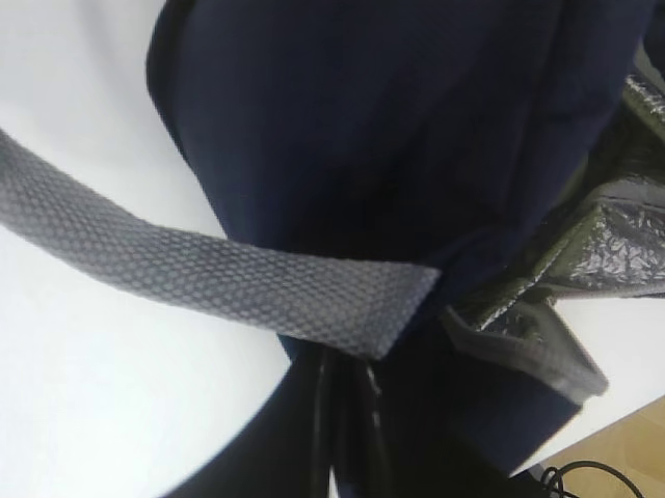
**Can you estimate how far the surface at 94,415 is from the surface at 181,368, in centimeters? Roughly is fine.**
4

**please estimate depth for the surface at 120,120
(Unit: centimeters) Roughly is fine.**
22

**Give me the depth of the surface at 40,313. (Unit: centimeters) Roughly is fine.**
21

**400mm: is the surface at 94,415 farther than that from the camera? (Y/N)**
N

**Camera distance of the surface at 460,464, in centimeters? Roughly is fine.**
7

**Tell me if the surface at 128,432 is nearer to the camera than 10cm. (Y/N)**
N

